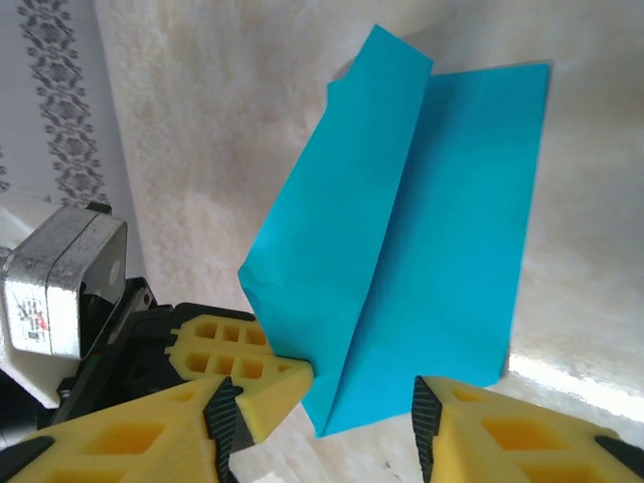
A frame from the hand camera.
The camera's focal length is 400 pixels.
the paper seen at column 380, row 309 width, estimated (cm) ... 8.6
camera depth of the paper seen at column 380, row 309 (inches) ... 6.9
